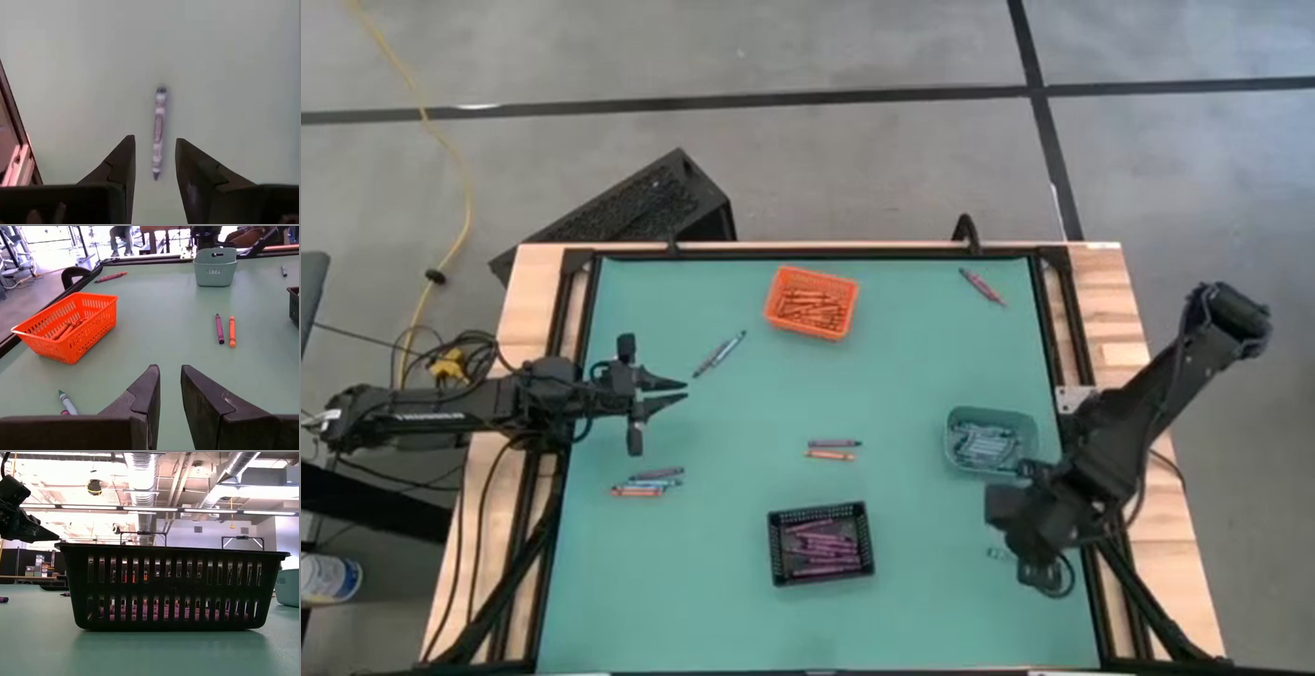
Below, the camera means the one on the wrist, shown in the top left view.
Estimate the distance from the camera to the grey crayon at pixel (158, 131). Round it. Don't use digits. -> nineteen centimetres
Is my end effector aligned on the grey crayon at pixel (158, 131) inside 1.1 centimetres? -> no
